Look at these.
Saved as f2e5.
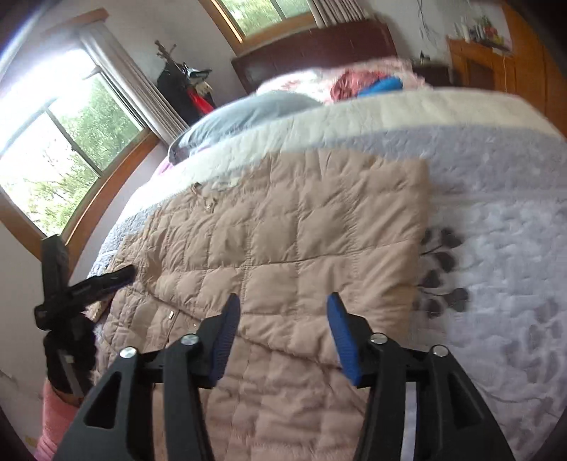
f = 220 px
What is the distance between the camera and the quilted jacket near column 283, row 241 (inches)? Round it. 9
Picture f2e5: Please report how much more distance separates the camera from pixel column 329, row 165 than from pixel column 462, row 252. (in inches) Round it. 4
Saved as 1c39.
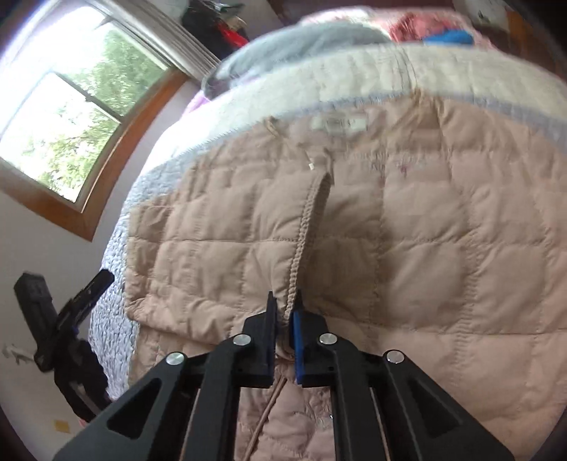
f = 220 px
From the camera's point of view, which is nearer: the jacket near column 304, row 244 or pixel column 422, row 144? jacket near column 304, row 244
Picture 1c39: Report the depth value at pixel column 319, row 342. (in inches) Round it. 3
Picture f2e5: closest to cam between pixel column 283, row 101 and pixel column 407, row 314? pixel column 407, row 314
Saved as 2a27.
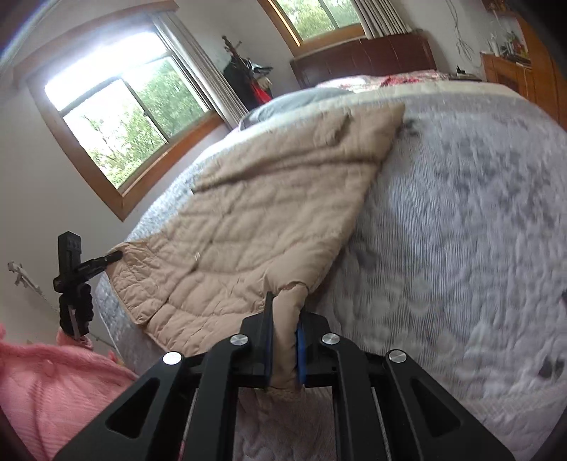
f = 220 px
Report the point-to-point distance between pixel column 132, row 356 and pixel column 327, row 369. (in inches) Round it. 15
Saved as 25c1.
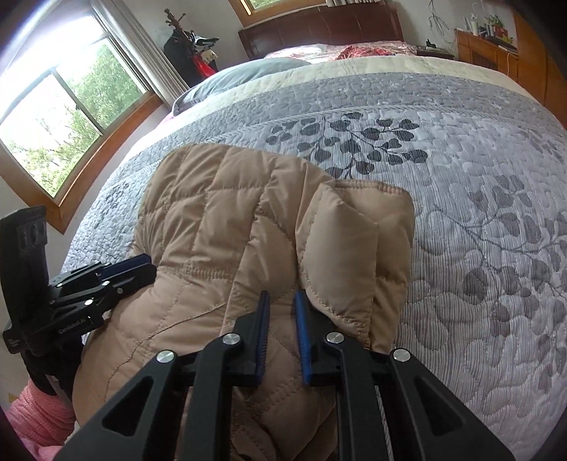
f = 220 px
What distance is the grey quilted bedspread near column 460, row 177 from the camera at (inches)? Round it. 5
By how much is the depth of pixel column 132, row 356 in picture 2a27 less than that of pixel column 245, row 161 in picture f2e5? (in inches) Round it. 6
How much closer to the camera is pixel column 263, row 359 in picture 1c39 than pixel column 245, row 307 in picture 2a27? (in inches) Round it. 5
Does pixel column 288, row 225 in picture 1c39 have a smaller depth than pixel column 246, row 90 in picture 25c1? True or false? True
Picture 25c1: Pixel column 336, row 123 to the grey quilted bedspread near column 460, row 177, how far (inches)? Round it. 6
